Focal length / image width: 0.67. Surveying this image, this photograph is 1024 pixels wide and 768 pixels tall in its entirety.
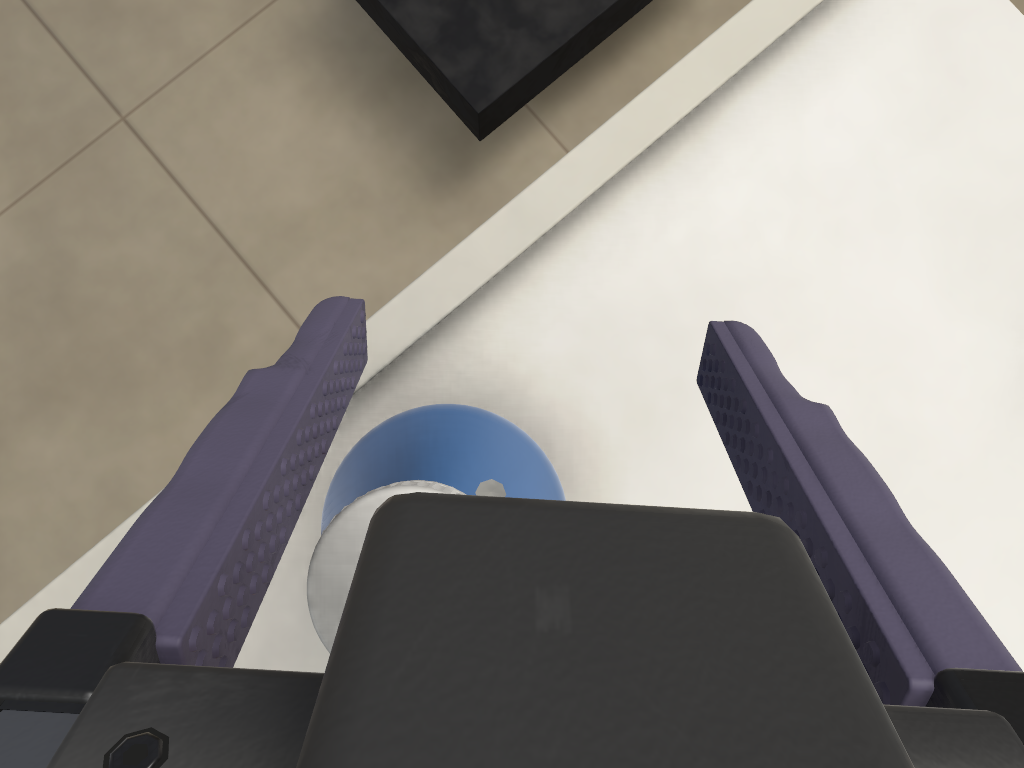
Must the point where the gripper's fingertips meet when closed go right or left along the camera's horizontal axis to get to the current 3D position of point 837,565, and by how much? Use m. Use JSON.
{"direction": "right", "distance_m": 0.039}

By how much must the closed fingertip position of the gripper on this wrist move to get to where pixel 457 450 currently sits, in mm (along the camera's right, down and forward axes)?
(-19, 27, 2)

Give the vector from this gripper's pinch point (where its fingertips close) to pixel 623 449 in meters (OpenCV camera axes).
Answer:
(0.044, 0.040, 0.140)

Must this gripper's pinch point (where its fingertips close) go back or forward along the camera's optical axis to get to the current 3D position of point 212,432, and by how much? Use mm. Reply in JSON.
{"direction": "back", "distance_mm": 57}

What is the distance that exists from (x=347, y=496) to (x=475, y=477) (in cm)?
3.5

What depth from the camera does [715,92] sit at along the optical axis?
0.32 m

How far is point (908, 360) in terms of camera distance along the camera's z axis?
1.031ft

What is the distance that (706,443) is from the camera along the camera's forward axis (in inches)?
12.18

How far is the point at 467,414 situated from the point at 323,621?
8.6cm

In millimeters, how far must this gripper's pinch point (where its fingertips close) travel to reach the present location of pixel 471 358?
145

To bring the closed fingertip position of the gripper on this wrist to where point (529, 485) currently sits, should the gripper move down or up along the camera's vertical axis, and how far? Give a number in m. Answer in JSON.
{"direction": "down", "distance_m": 0.037}

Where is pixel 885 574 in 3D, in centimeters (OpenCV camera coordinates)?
(4.9, 2.5, 9.1)

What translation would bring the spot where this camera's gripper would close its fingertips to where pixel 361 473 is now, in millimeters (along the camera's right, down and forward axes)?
(-43, 33, 7)

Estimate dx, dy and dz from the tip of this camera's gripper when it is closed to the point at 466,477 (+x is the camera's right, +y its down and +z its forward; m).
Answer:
(-0.016, 0.032, -0.009)

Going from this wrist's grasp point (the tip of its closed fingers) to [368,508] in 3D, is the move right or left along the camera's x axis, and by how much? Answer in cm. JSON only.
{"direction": "left", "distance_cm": 3.0}

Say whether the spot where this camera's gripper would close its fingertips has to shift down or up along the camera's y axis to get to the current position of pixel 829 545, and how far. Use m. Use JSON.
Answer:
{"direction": "down", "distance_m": 0.033}

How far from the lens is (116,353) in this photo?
1.06 m

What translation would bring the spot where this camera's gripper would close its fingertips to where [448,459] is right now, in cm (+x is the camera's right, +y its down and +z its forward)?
(-2.1, 2.8, -0.3)

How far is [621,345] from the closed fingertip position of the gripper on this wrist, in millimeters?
151
